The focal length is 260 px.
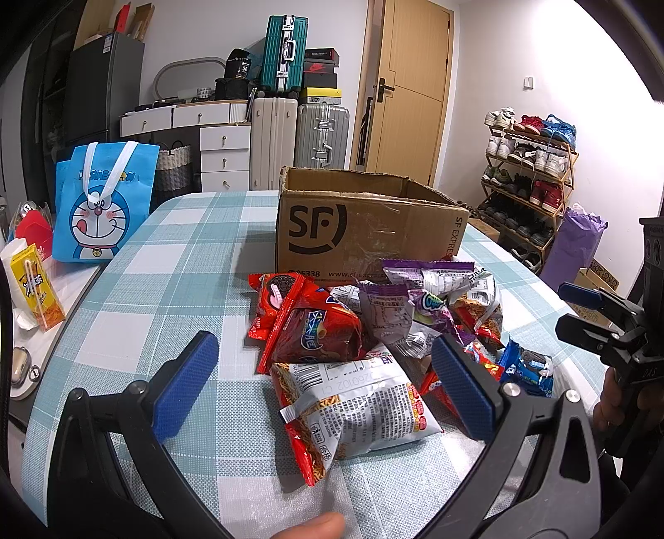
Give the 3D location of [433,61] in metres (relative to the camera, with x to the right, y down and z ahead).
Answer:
(1.118, -2.044, 1.843)

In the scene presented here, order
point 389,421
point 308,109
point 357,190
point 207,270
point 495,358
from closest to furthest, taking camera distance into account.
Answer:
point 389,421 → point 495,358 → point 207,270 → point 357,190 → point 308,109

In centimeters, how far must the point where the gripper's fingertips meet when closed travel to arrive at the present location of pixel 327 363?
3.0

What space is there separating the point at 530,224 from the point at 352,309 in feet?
5.686

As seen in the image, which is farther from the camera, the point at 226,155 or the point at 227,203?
the point at 226,155

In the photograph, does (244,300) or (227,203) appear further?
(227,203)

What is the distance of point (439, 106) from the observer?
2.167 metres

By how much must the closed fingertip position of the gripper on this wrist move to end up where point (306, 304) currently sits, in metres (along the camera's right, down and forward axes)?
(-0.012, -0.004, 0.050)

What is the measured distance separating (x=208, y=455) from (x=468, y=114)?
9.635 ft

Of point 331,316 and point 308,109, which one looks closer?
point 331,316

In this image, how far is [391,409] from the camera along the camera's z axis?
0.390 feet

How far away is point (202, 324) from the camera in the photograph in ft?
0.702

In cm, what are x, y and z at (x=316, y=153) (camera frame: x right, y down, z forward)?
(-5.4, -74.5, 166.5)

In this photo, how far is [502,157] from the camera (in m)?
1.336

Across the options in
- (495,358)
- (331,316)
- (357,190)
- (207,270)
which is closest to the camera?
(331,316)

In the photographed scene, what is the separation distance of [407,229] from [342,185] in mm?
155

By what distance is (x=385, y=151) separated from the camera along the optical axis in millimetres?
2194

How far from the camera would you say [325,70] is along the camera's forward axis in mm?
1514

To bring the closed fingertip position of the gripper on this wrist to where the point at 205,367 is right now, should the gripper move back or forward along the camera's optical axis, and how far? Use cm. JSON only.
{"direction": "back", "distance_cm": 4.0}

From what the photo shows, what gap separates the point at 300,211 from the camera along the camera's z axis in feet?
0.716

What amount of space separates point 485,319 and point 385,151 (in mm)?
2300

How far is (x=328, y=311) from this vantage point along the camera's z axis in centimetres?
16.1

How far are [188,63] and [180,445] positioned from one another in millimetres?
2351

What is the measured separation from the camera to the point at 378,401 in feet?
0.393

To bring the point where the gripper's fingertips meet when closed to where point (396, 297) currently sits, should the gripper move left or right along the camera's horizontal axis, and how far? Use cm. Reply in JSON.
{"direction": "right", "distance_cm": 4.6}

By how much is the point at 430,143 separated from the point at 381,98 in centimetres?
81.9

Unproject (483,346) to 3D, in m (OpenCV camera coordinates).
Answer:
(0.162, 0.087, 0.213)
